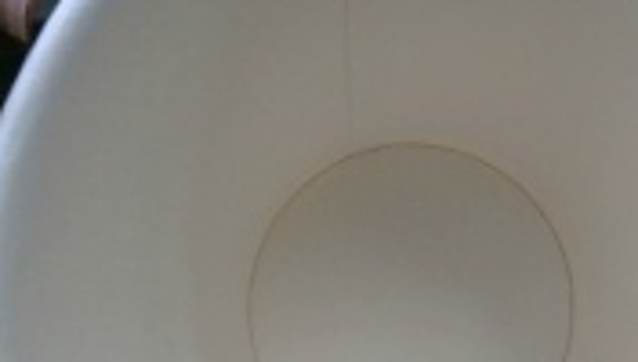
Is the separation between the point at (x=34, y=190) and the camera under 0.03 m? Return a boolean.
False
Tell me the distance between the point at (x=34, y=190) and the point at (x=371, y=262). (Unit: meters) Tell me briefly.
About 0.054 m.
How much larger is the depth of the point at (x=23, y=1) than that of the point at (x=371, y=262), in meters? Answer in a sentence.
It's 0.165 m deeper.
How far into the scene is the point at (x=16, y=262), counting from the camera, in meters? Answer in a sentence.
That's 0.062 m.
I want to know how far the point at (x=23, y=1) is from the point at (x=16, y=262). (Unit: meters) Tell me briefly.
Roughly 0.232 m.
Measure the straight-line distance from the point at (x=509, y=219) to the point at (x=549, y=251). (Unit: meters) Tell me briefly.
Just about 0.007 m.
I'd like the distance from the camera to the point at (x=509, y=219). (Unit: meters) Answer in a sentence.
It's roughly 0.107 m from the lens.
